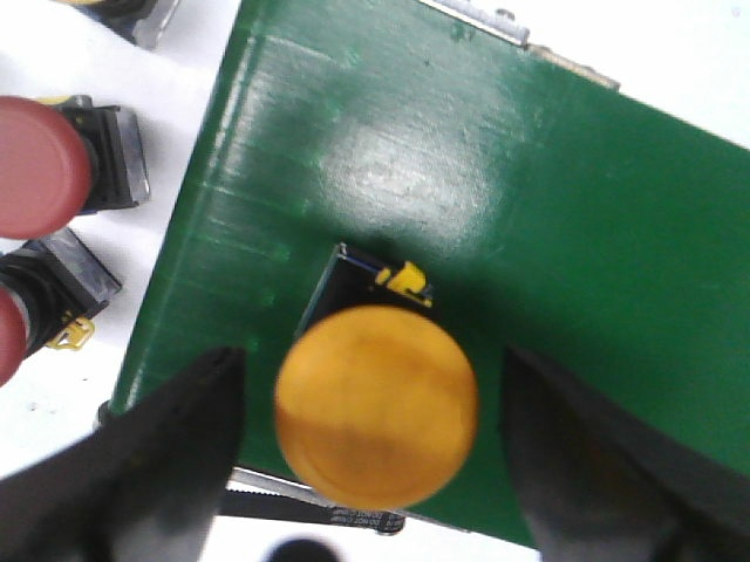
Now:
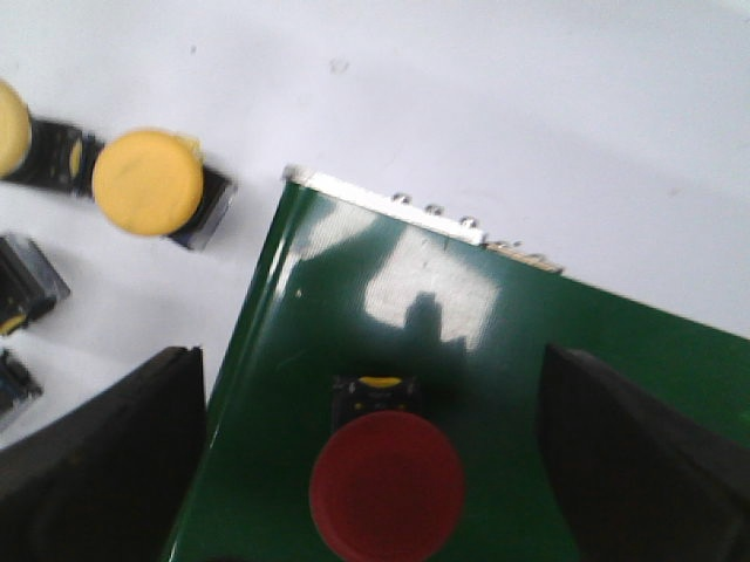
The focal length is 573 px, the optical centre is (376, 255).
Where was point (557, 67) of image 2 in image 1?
out of view
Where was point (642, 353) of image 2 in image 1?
[704, 200]
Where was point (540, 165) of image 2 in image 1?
out of view
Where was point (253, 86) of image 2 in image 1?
out of view
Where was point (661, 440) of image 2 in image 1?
on the gripper
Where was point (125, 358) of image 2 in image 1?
hidden
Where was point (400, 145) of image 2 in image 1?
out of view
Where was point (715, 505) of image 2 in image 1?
on the gripper
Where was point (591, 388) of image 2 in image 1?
on the gripper
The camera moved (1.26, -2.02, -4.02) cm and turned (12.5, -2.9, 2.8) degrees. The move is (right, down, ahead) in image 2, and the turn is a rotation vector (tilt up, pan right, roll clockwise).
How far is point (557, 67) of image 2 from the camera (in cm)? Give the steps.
Match in image 1: out of view, so can't triangulate
Depth by eye ≈ 29.1 cm
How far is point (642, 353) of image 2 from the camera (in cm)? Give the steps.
Match in image 1: (704, 200)
Lens distortion: small
Without the rotation = (704, 200) rotated by (-12.5, 2.9, -2.8) degrees = (744, 308)
Disparity in x = 744 − 642 = 102 px
Pixels from centre = 744 − 376 = 368 px
Depth = (focal length × move right − pixels from centre × move ahead) / disparity = (573 × 1.26 − 368 × (-4.02)) / 102 = (721.98 − (-1479.36)) / 102 = 2201.34 / 102 = 21.6 cm
